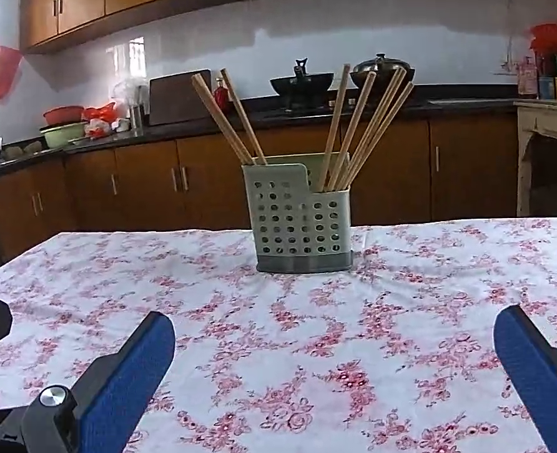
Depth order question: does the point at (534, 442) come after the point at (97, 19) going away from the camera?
nope
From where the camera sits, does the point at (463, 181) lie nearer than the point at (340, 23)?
yep
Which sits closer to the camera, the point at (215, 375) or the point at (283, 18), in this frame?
The point at (215, 375) is closest.
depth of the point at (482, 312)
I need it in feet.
I'd say 1.1 ft.
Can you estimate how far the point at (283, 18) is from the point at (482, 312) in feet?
That's roughly 6.9 ft.
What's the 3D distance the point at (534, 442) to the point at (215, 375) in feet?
approx 0.9 ft
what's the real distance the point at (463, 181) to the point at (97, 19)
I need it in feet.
Looks like 7.1 ft.
